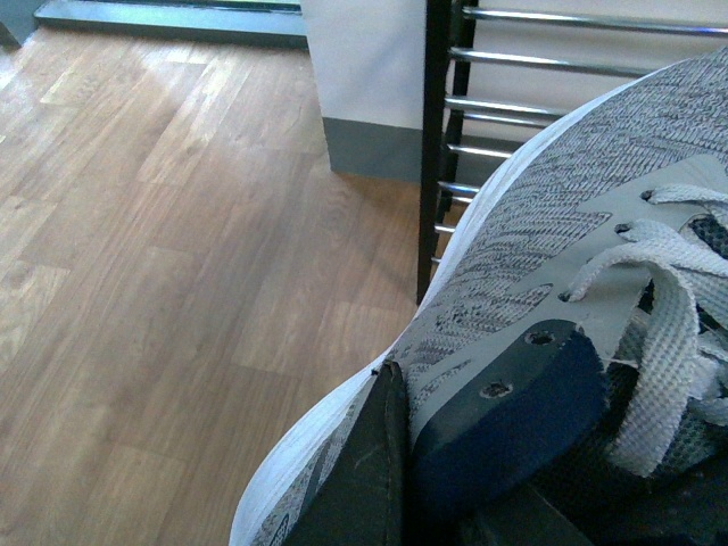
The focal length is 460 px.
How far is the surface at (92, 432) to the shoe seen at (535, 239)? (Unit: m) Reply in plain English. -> Just about 0.692 m.
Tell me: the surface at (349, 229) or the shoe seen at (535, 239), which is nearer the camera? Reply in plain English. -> The shoe seen at (535, 239), by the look of it.
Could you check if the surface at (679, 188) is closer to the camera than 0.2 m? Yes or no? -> yes
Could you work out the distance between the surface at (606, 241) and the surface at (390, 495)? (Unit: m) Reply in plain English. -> Estimated: 0.077 m.
